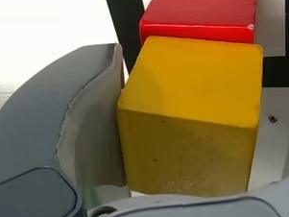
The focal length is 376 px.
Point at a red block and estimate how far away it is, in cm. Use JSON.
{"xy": [207, 6], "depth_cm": 14.0}
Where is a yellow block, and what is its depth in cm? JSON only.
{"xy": [184, 105], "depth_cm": 10.7}
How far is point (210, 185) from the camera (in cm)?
11.4
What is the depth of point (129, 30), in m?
0.189
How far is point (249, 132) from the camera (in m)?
0.099
